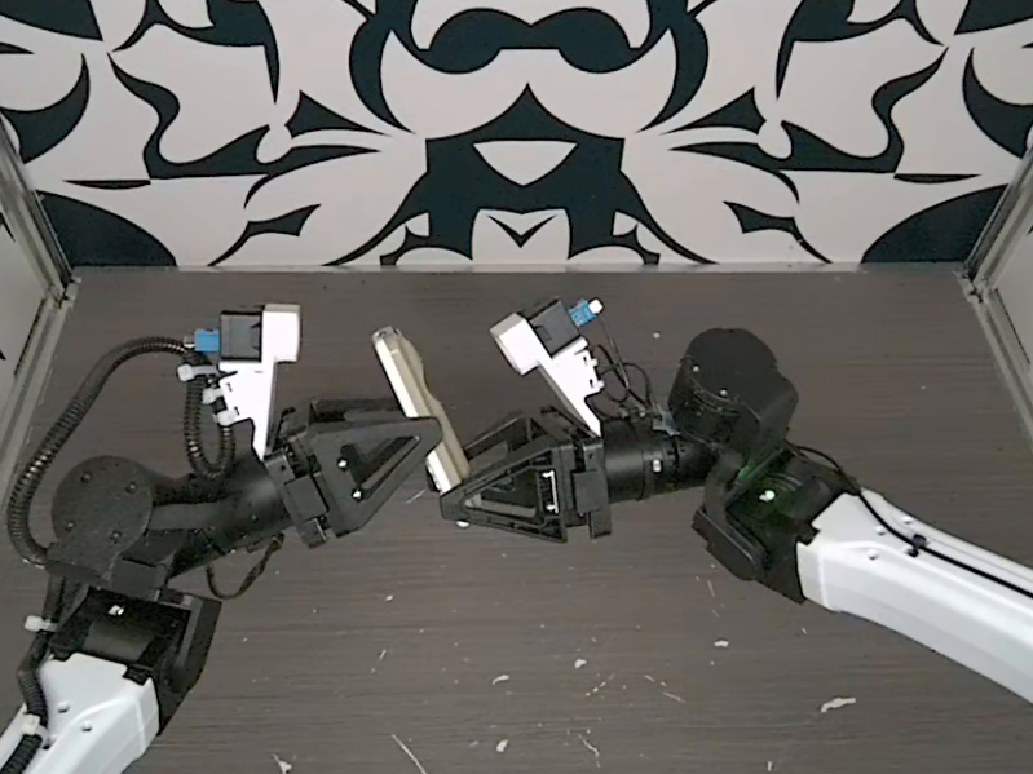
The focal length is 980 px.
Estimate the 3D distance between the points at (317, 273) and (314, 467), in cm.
70.1
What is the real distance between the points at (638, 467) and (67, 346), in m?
0.840
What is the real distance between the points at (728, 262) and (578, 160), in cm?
25.2
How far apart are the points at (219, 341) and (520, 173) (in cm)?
65.5
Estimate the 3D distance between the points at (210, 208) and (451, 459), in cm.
71.3
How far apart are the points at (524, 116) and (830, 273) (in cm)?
46.0
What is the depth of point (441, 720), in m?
0.887
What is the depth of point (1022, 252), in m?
1.213
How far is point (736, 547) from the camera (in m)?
0.601
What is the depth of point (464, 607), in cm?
95.3
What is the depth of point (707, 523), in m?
0.621
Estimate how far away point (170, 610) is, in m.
0.590
